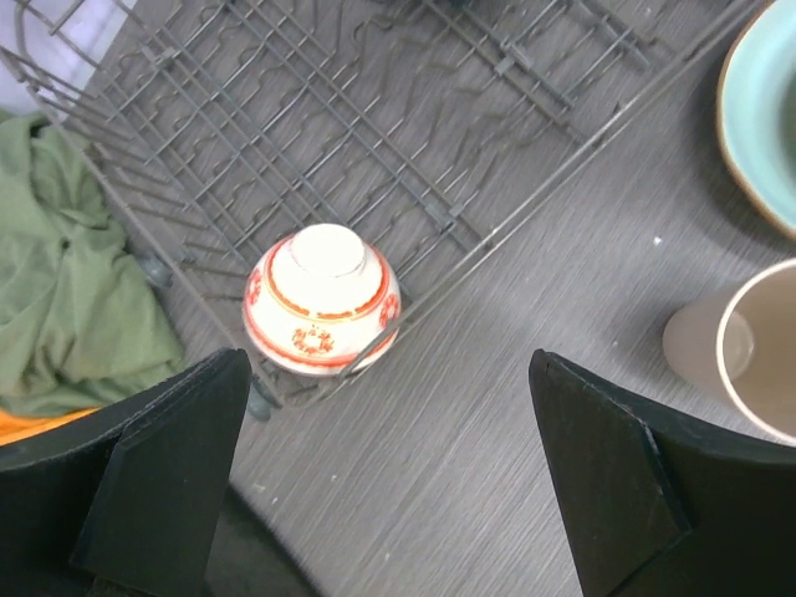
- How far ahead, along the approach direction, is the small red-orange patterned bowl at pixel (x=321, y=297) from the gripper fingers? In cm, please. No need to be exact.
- 11 cm
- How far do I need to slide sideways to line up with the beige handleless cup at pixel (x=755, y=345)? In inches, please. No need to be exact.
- 10 in right
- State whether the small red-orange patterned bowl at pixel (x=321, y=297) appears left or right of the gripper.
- left
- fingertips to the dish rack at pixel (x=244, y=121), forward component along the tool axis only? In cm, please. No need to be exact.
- 31 cm
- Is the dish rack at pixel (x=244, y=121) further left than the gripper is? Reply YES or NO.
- YES
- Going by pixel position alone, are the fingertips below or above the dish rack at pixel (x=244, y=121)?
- below
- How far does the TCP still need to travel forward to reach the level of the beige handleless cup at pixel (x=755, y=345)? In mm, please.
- 106 mm
